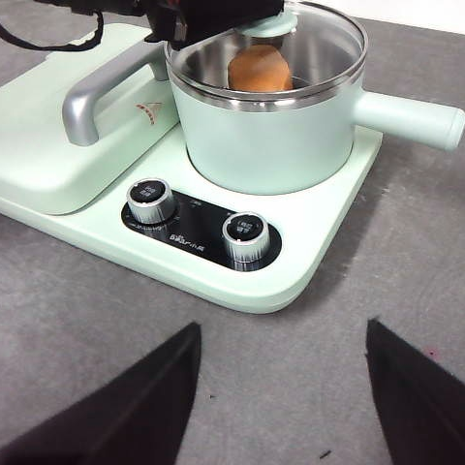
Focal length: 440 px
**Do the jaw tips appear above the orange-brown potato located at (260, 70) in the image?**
No.

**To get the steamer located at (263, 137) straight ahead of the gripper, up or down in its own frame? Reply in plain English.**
In the gripper frame, the vertical direction toward the steamer located at (263, 137) is up.

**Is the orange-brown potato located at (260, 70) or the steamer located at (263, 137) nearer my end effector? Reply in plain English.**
Of the orange-brown potato located at (260, 70) and the steamer located at (263, 137), the manipulator's fingertips sit nearer to the steamer.

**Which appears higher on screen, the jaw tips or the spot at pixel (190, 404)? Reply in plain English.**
The jaw tips are higher in the shot.

